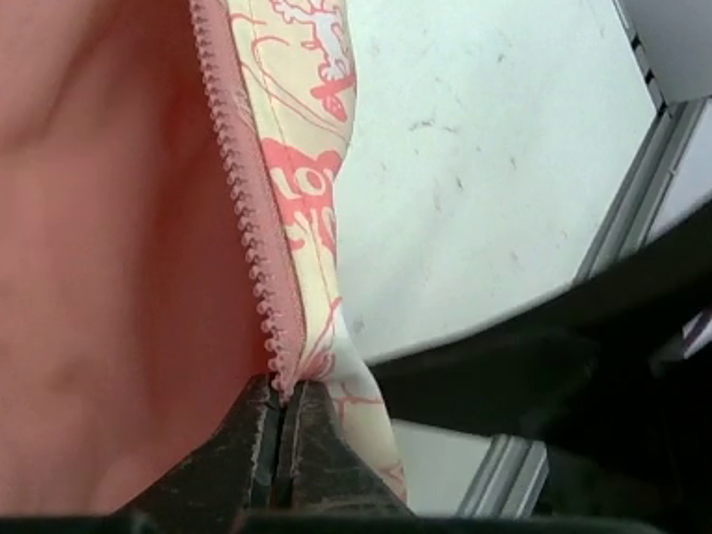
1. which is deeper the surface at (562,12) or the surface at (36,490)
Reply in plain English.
The surface at (562,12) is farther.
